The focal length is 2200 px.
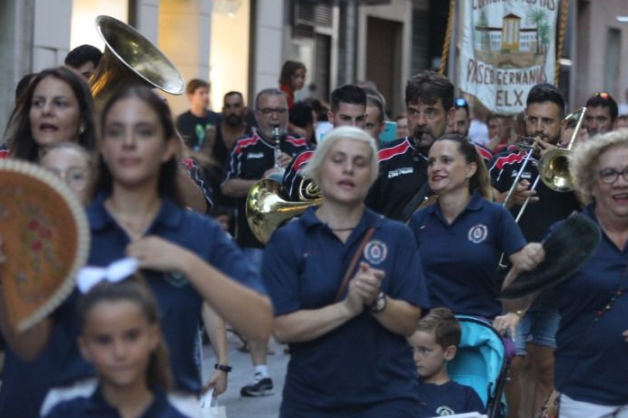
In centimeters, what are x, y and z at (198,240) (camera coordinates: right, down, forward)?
(-30, 8, 576)

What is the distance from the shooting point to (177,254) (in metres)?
5.47

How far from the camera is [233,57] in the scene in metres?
24.2

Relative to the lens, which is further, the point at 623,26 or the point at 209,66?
the point at 623,26

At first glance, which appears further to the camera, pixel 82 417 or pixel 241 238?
pixel 241 238

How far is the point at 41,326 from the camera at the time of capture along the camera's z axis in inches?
220

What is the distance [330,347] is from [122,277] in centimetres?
194

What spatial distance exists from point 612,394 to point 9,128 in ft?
7.67

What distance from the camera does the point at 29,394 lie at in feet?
20.4

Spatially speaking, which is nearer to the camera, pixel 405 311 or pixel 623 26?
pixel 405 311

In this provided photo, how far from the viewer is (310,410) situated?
712 centimetres

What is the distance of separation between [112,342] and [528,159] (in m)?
7.27

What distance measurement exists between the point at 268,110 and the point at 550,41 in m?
2.46

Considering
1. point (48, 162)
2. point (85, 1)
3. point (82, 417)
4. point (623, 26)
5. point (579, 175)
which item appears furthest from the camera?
point (623, 26)

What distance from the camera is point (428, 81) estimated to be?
38.4 ft

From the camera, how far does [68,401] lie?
5.08m

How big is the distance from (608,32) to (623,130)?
3438cm

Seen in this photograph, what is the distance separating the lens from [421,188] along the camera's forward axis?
1104cm

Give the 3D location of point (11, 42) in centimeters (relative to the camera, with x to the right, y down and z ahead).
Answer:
(-249, -137, 1813)

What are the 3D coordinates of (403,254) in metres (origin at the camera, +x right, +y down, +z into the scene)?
(0.29, 0.15, 7.16)

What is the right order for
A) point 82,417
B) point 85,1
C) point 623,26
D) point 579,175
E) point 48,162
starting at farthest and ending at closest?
point 623,26
point 85,1
point 579,175
point 48,162
point 82,417

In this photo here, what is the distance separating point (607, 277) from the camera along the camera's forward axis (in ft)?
26.4

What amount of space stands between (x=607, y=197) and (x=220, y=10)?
15.8 meters
